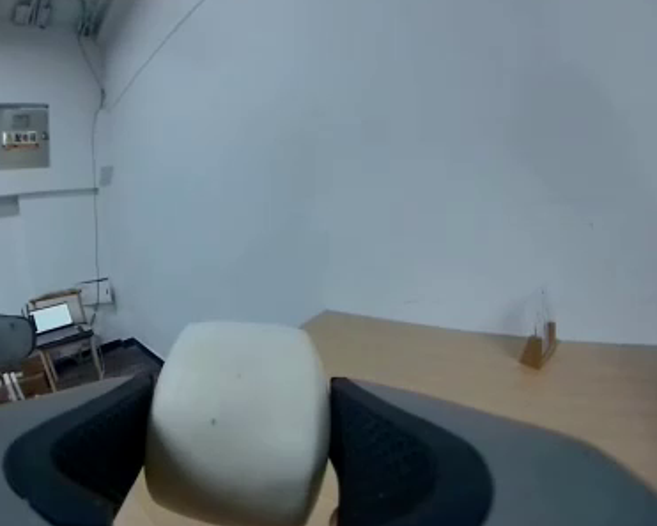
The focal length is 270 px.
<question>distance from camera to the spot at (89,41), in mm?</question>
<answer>1182 mm</answer>
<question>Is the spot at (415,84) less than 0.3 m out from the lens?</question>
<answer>no</answer>
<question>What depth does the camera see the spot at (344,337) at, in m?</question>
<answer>0.637 m</answer>
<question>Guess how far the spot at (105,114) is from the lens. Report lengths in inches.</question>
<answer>54.5 in</answer>
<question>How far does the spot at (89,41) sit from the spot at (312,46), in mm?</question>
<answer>2204 mm</answer>
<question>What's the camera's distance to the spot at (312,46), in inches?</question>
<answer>25.7 in</answer>
